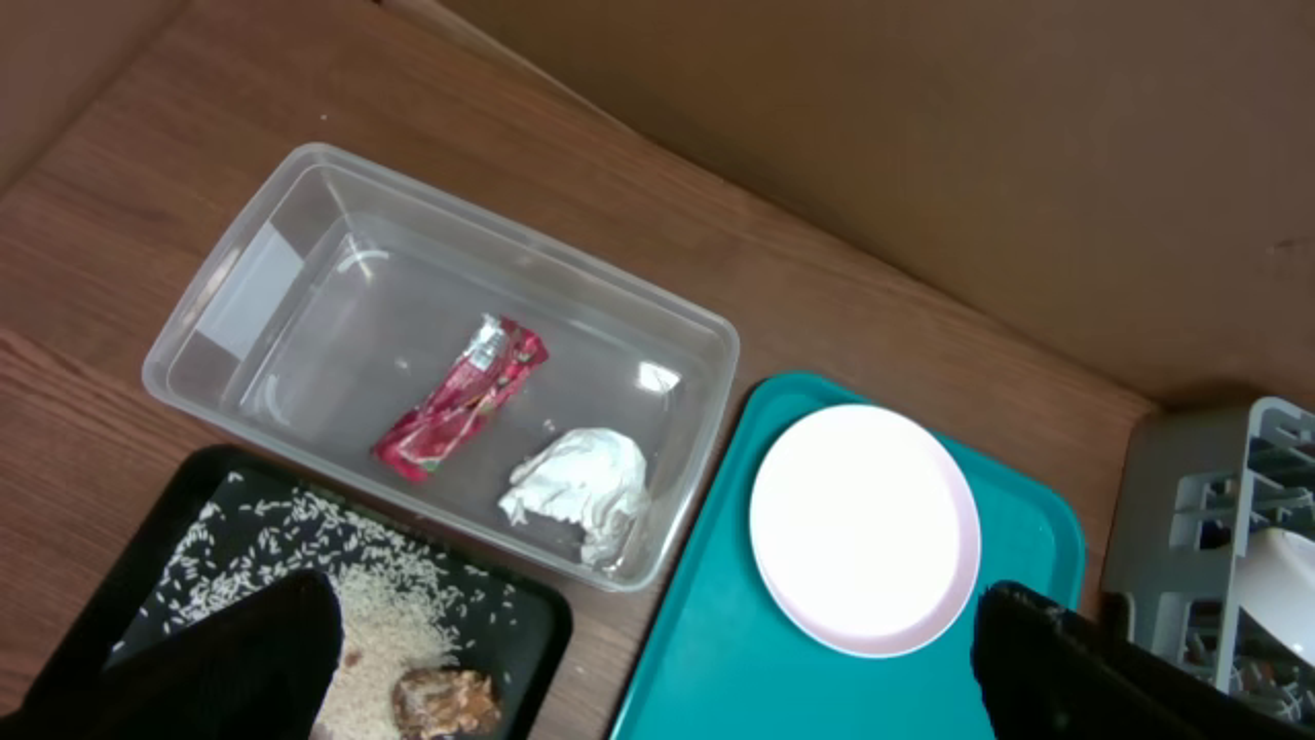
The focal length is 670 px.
Quick check: width of the white bowl at (866, 531) in mm?
Answer: approx. 186 mm
Report the depth value at the red wrapper at (504, 352). Give it in mm.
Answer: approx. 479 mm
